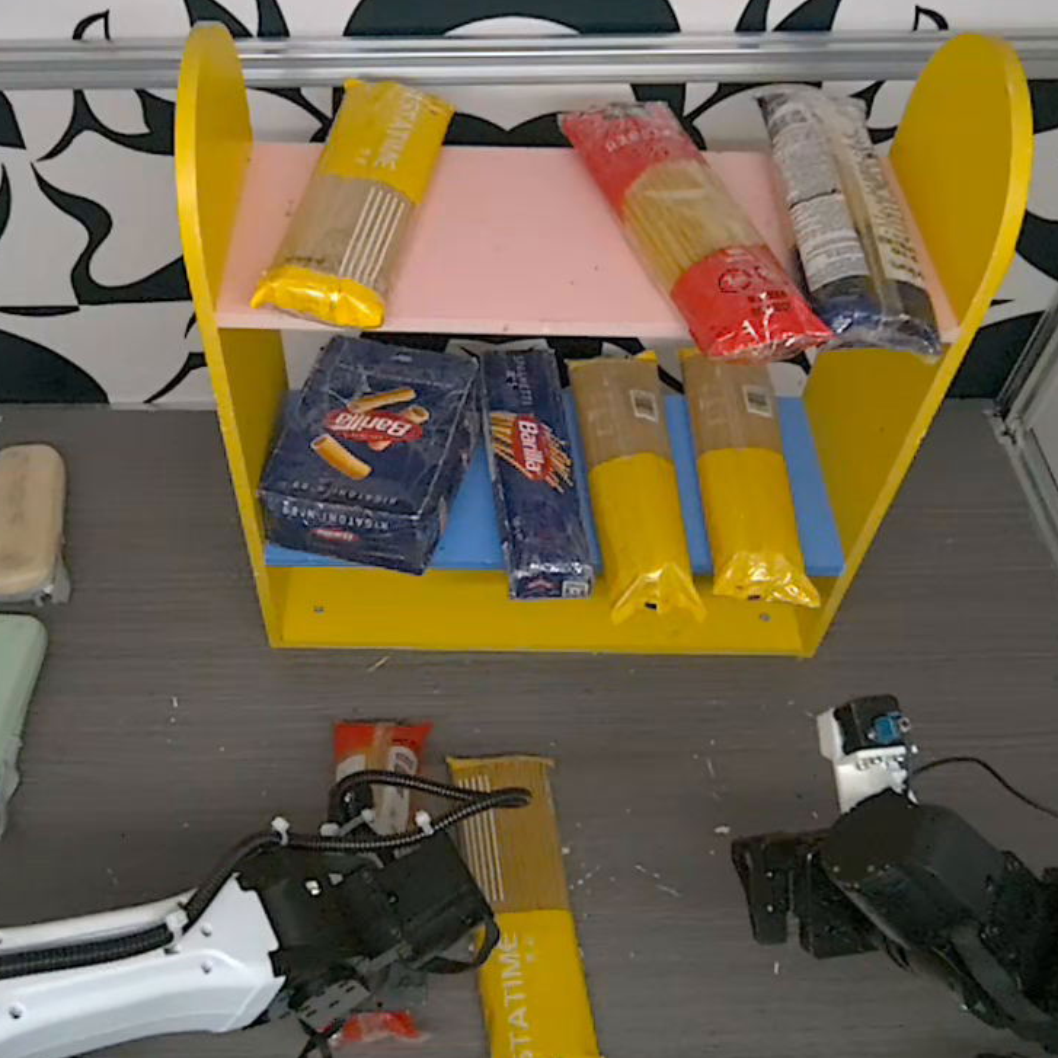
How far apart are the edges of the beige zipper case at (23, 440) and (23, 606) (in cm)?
18.1
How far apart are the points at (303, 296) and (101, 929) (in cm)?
38.5
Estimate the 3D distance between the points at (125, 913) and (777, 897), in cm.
37.2
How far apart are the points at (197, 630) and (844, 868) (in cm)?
64.7
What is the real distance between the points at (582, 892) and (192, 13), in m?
0.801
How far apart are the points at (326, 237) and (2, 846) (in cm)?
56.9
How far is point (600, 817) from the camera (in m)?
0.924
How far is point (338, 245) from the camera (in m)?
0.717
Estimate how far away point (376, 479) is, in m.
0.900
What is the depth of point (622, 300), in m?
0.731
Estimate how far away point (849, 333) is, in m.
0.693
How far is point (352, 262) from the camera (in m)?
0.706
